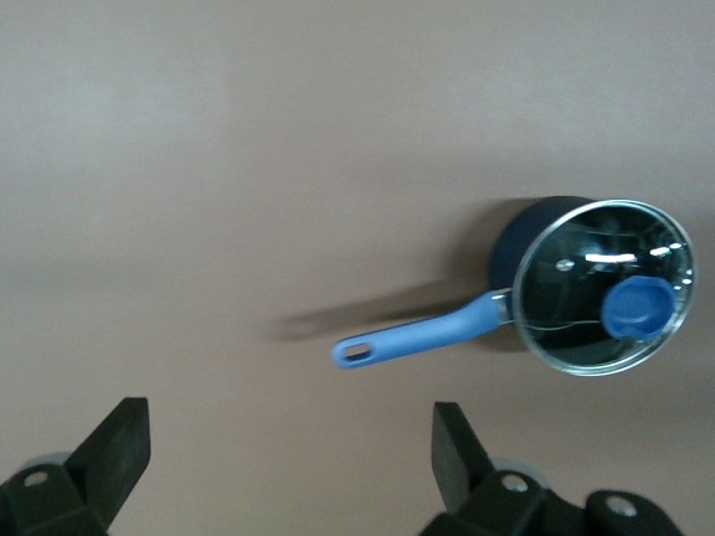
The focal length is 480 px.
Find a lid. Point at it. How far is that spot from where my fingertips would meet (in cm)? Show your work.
Where the fingertips would meet: pixel (291, 429), depth ≈ 16.4 cm
Lid: pixel (603, 285), depth ≈ 43.4 cm
Forward = object depth − fingertip depth = 43.4 − 16.4 = 27.0 cm
Right of the fingertips ≈ 26.7 cm
Down from the fingertips ≈ -2.7 cm
Straight-line distance = √(forward² + right² + down²) = √(27.0² + 26.7² + (-2.7)²) = 38.1 cm
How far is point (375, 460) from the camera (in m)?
0.56
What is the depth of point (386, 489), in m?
0.57
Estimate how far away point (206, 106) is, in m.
0.47
